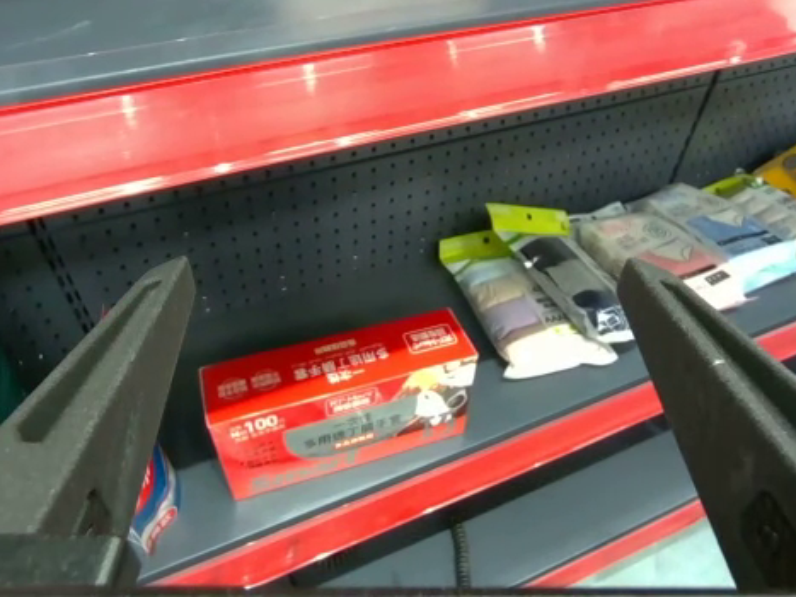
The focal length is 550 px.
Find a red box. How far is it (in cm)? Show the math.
Pixel: (328, 403)
Edge pixels: (212, 436), (476, 360)
Apparent size = sqrt((476 - 212)^2 + (436 - 360)^2) = 275 px
Actual size: about 23.8 cm
Depth = focal length * actual size / apparent size = 550 * 23.8 / 275 = 47.6 cm
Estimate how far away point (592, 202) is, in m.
0.849
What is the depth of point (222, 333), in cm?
69.5
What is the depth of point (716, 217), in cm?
78.0
